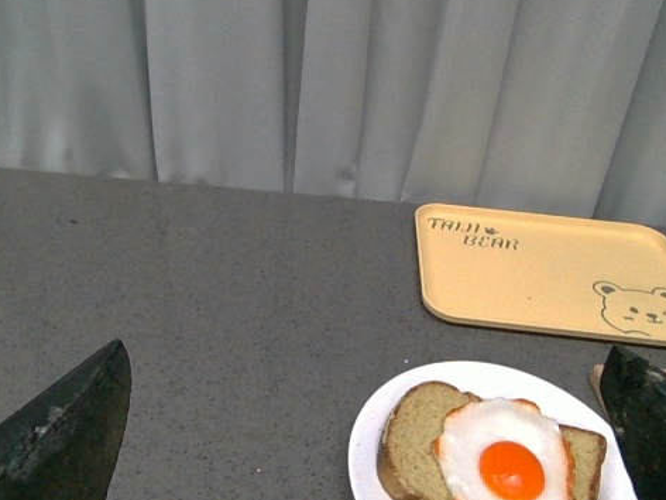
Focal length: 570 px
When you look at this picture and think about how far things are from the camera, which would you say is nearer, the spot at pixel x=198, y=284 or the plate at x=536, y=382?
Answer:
plate at x=536, y=382
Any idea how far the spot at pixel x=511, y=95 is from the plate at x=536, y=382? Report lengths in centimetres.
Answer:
36.1
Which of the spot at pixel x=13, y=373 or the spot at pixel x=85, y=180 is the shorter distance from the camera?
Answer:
spot at pixel x=13, y=373
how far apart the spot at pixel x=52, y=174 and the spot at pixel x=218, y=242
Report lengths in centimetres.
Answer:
29.7
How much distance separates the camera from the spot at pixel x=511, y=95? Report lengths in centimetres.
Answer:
67.8
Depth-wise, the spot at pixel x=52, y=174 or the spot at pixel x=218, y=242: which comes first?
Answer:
spot at pixel x=218, y=242
